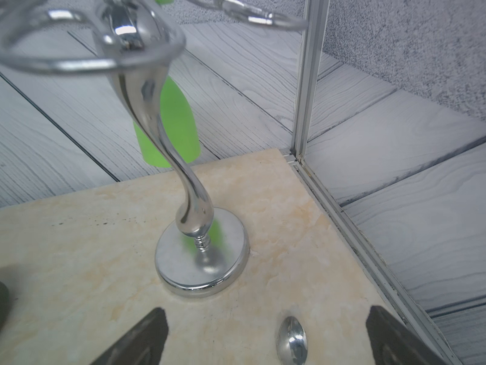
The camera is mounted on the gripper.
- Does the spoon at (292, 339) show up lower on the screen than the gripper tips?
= Yes
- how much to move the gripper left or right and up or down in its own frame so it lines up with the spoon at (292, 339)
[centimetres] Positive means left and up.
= (-2.8, -17.2)
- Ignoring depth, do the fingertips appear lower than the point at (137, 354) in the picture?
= No
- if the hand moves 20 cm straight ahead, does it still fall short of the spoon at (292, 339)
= No
